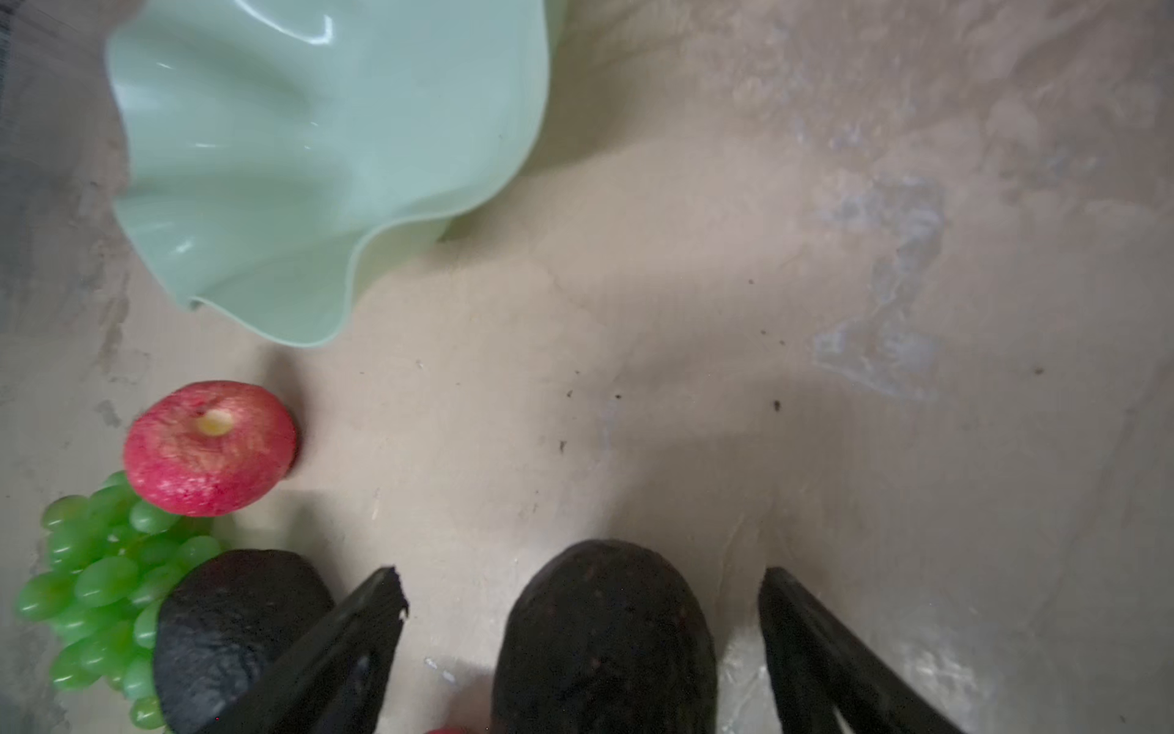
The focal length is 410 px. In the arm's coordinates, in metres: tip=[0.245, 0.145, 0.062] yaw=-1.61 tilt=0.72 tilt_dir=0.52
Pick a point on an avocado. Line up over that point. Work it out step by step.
Avocado: at (603, 635)
Spot straight below the gripper: (636, 542)
Offset right in the picture ≈ 0.009 m, after correcting for the viewing angle (in raw pixels, the point is left of the landing spot)
Offset up in the picture ≈ -0.004 m
Picture right, in the arm's axes = (cos(yaw), sin(yaw)) = (cos(-1.61), sin(-1.61)) = (-0.039, -0.999)
Picture up, in the arm's axes = (-sin(yaw), cos(yaw)) = (0.999, -0.039)
Move = offset right * picture right + offset up * picture up = 0.009 * (-0.039, -0.999) + (-0.004) * (0.999, -0.039) = (-0.004, -0.009) m
Goal = tip + move = (0.245, 0.145) + (-0.004, -0.009) = (0.241, 0.136) m
Distance to move = sqrt((-0.004)^2 + (-0.009)^2) = 0.010 m
Lined up before moving (within 0.02 m)? 0.010 < 0.02, so yes
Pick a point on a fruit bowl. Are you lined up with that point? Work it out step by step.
Fruit bowl: at (285, 158)
Spot straight below the gripper: (636, 542)
Offset right in the picture ≈ -0.164 m
Offset up in the picture ≈ 0.156 m
Picture right, in the arm's axes = (cos(yaw), sin(yaw)) = (cos(-1.61), sin(-1.61)) = (-0.039, -0.999)
Picture up, in the arm's axes = (-sin(yaw), cos(yaw)) = (0.999, -0.039)
Move = offset right * picture right + offset up * picture up = -0.164 * (-0.039, -0.999) + 0.156 * (0.999, -0.039) = (0.162, 0.158) m
Goal = tip + move = (0.245, 0.145) + (0.162, 0.158) = (0.407, 0.303) m
Distance to move = sqrt(0.162^2 + 0.158^2) = 0.226 m
Lined up (within 0.02 m)? 0.226 >= 0.02, so no
